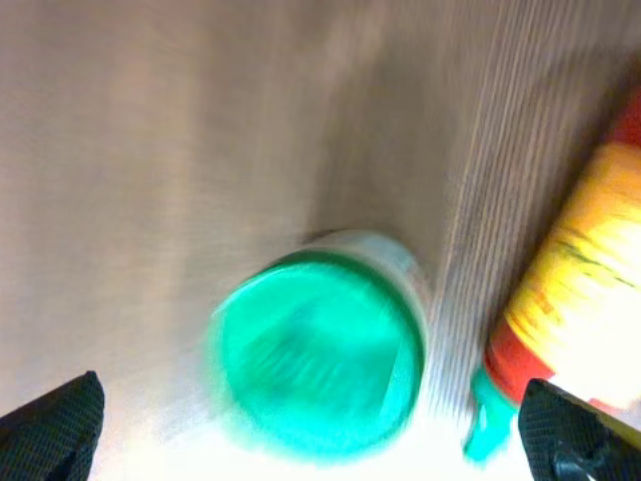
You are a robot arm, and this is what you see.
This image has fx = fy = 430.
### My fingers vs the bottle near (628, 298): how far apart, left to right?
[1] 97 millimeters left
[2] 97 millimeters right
2

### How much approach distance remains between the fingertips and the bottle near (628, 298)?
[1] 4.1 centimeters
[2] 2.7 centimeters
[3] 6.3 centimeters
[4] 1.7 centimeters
1

